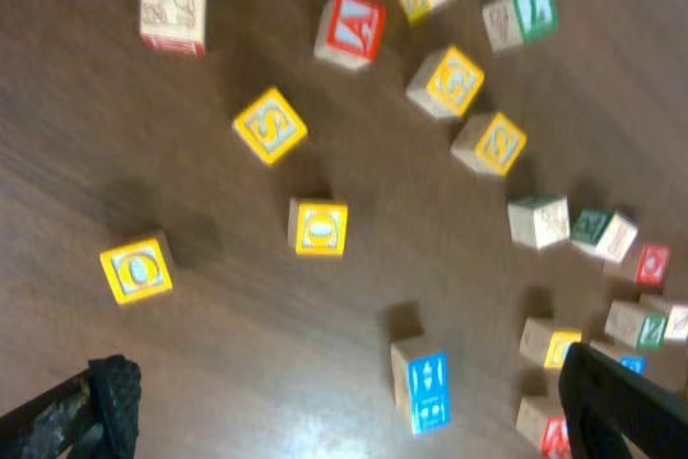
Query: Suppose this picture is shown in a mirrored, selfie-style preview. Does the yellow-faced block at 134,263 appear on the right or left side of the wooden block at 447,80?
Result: right
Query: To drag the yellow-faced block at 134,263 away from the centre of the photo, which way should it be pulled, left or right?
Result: left
